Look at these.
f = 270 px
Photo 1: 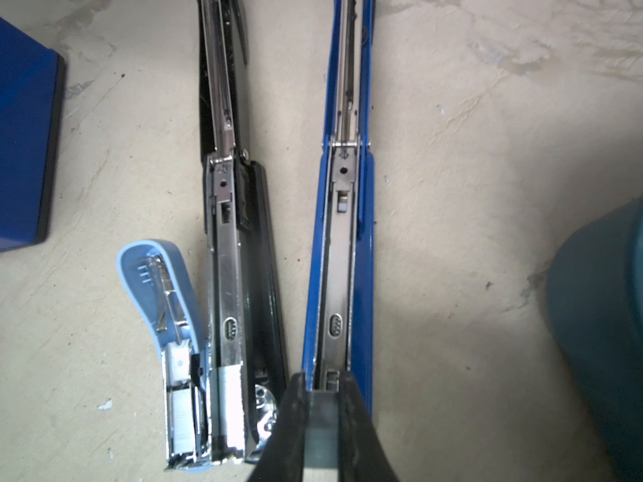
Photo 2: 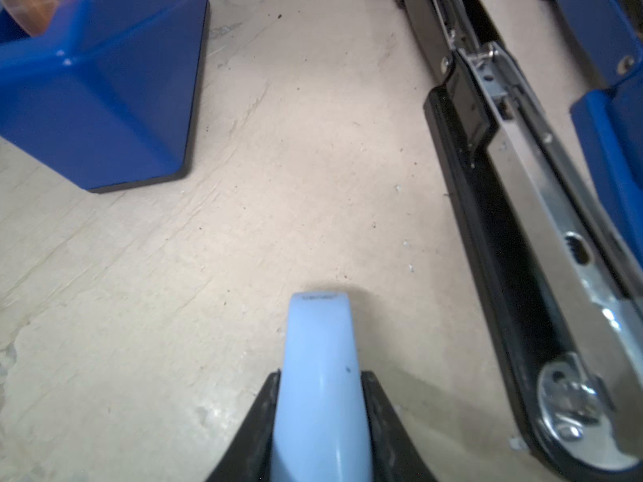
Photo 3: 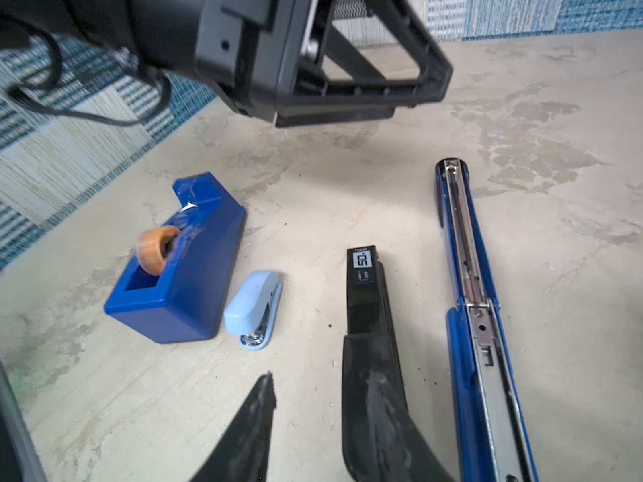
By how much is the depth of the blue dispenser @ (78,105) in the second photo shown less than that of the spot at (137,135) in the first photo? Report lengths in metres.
0.094 meters
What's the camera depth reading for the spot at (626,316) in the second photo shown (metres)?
approx. 0.071 meters
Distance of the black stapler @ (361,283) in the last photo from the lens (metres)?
approx. 0.197 meters
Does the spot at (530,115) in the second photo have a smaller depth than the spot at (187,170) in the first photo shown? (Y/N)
Y
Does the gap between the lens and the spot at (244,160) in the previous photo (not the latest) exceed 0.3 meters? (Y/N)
N
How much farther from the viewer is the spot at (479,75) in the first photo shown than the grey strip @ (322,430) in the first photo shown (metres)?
approx. 0.081 meters
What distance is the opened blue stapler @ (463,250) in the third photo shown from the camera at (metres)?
approx. 0.202 meters
